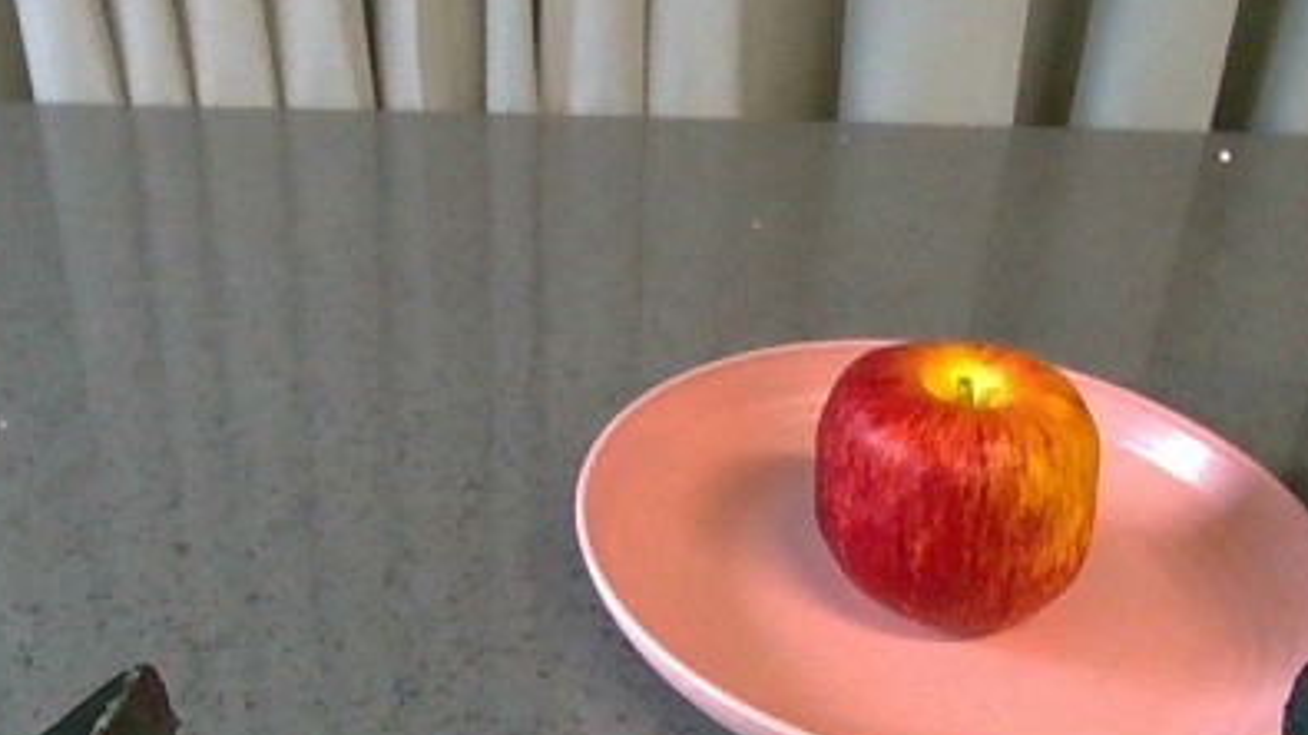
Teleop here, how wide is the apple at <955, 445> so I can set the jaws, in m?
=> roughly 0.067 m
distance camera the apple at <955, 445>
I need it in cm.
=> roughly 30.6 cm
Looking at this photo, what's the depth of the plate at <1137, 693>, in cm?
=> roughly 31.7 cm
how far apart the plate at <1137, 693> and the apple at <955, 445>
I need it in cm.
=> roughly 7.8 cm
